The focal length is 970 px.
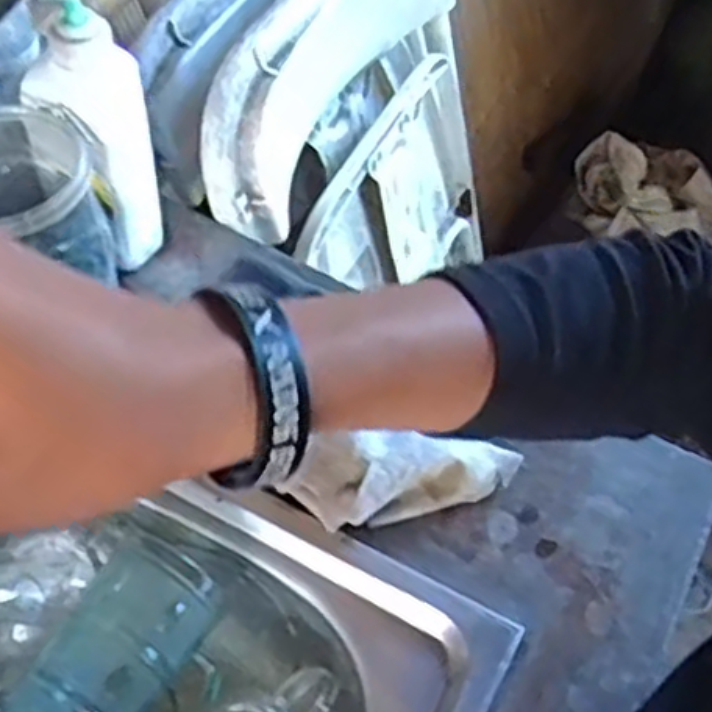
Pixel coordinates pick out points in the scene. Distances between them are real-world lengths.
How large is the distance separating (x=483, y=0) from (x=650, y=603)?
1.048 meters

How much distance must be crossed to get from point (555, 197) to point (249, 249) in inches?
39.25

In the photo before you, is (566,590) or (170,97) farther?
(170,97)

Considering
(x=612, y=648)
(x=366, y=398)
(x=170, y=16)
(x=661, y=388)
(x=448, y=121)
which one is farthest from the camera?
(x=448, y=121)

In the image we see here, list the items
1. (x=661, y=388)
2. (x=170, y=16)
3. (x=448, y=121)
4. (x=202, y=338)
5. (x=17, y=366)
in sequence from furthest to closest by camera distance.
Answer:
(x=448, y=121), (x=170, y=16), (x=661, y=388), (x=202, y=338), (x=17, y=366)

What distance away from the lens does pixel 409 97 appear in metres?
0.989

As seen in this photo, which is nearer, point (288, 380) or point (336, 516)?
point (288, 380)

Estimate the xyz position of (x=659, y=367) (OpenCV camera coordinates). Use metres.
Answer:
(0.111, 0.005, 0.347)

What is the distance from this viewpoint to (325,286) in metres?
0.725

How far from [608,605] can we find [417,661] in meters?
0.121

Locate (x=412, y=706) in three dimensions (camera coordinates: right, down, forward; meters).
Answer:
(0.034, 0.199, 0.579)

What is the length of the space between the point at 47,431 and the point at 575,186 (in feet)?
4.924

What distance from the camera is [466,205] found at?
4.013ft

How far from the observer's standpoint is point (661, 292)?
0.354 metres

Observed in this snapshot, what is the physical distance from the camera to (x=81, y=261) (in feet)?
2.058

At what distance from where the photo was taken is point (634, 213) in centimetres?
155.4

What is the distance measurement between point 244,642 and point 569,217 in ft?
3.777

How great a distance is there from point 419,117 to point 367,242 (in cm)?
15.3

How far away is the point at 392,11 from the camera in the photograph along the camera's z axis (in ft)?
3.179

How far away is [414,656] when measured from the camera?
0.589m

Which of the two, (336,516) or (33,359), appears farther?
(336,516)

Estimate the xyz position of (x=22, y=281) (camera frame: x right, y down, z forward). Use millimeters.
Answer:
(-77, -18, 234)

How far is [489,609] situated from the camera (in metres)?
0.594
